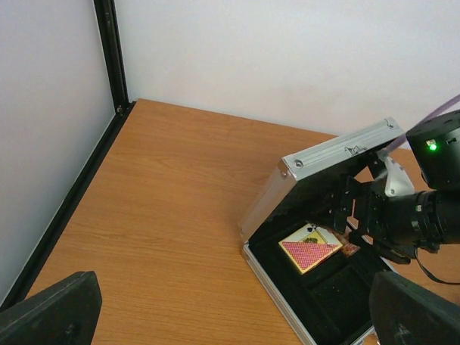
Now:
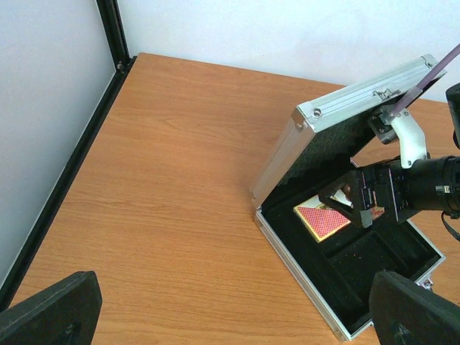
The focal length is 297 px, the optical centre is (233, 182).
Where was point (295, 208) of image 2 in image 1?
[280, 243]
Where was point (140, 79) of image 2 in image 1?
[138, 121]
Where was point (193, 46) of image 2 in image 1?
[187, 94]
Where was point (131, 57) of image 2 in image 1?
[130, 102]
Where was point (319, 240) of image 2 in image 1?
[302, 272]
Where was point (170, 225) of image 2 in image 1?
[163, 257]
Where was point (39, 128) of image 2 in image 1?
[45, 164]
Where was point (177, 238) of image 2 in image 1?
[169, 269]
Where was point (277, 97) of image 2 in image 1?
[262, 141]
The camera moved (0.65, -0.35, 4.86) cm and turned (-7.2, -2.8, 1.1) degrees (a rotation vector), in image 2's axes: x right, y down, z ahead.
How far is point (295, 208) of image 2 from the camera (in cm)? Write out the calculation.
Same point in image 1: (280, 243)
Lens distortion: small
With the camera's turn undone = (280, 243) rotated by (7.2, 2.8, -1.1) degrees = (295, 204)
Parallax in y = 204 - 208 = -4 px, too small to triangulate
Depth ≈ 45.5 cm
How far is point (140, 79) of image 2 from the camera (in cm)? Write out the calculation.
Same point in image 1: (138, 121)
Lens distortion: small
With the camera's turn undone = (138, 121) rotated by (7.2, 2.8, -1.1) degrees = (149, 84)
Parallax in x = 149 - 140 = 9 px, too small to triangulate
Depth ≈ 62.4 cm
